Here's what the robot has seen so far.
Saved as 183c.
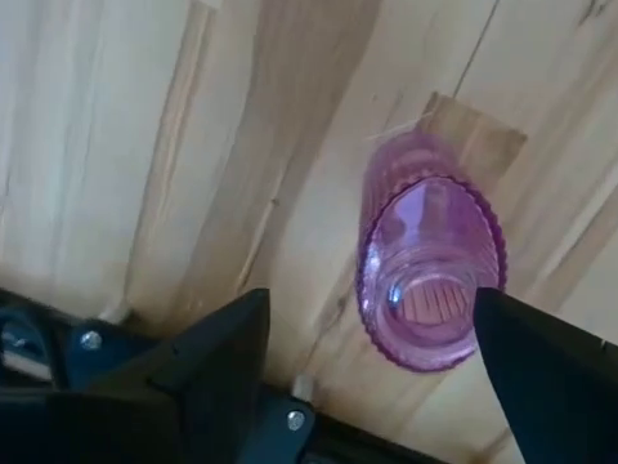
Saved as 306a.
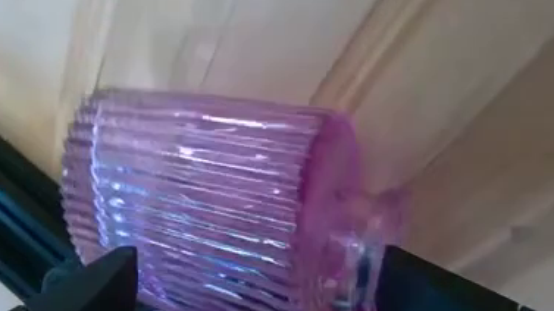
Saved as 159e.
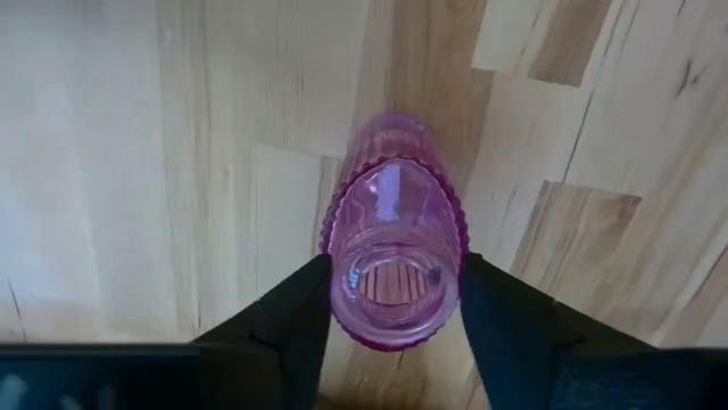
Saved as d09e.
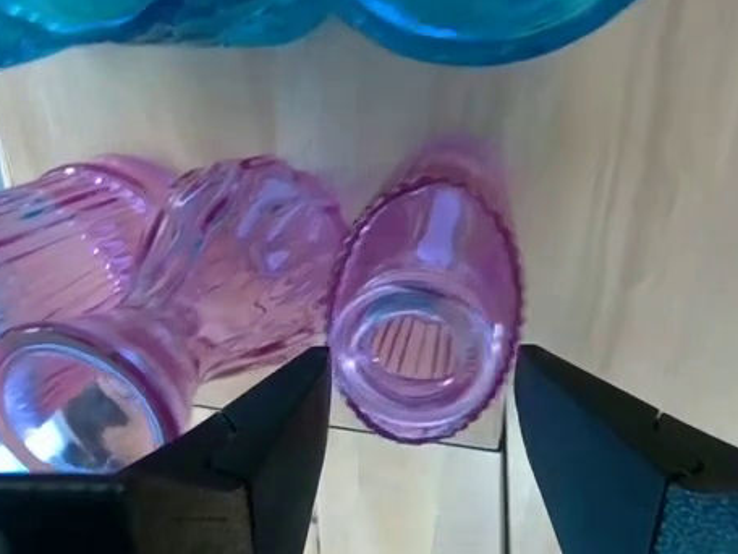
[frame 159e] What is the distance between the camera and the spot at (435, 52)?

14.8cm

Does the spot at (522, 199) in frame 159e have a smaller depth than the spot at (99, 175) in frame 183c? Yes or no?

yes

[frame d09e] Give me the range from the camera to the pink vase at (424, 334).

10.8cm

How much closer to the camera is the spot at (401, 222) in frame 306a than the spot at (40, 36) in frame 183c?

4.7cm

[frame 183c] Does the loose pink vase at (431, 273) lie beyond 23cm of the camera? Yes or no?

no

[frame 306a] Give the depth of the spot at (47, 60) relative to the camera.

16.4cm

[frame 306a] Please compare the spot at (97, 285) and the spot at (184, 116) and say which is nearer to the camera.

the spot at (97, 285)

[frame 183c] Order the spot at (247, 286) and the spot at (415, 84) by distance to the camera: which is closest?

the spot at (415, 84)

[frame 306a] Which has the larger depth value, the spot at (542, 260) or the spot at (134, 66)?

the spot at (134, 66)

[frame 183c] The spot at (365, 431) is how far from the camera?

24.0cm

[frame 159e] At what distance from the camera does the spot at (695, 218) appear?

16.3cm

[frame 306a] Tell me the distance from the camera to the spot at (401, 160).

12.5cm

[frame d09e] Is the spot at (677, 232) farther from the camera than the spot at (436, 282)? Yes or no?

yes

